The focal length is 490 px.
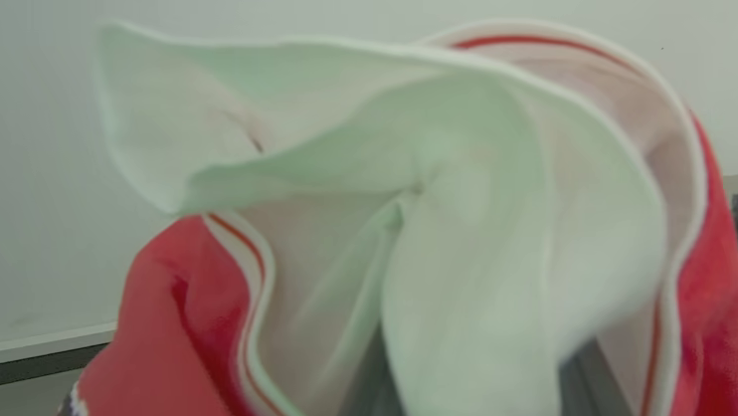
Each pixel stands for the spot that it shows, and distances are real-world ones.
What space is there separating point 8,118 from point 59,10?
12.8cm

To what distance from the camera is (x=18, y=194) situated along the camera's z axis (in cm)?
61.2

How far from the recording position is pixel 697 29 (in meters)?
0.924

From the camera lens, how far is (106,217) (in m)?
0.666

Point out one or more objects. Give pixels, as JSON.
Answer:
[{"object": "clothing", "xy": [429, 209]}]

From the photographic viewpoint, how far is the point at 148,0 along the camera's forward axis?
55.6 centimetres

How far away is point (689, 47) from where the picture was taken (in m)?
0.943

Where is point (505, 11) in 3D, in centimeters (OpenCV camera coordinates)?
(21.5, -31.4, 72.9)

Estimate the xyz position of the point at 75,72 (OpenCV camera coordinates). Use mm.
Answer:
(-310, -146, 568)

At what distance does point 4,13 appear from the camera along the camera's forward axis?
0.519 metres

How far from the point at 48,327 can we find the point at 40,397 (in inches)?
4.31

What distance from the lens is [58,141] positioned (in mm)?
599

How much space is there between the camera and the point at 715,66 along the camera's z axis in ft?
3.326
